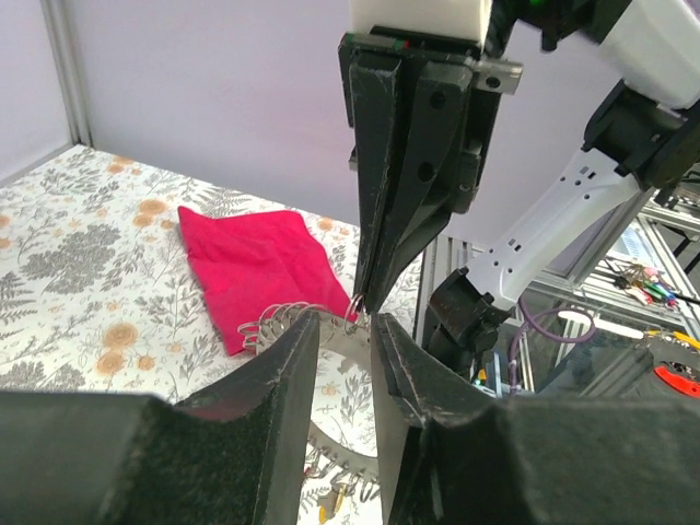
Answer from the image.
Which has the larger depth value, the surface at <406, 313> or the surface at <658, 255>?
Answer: surface at <658, 255>
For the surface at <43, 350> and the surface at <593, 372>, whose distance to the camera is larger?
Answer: surface at <593, 372>
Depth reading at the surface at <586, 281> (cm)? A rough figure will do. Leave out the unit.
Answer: 85
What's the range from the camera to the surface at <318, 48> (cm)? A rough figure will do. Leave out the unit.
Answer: 68
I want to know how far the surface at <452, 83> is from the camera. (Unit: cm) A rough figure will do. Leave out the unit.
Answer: 17
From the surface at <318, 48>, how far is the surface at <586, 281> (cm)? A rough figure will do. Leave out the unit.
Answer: 67
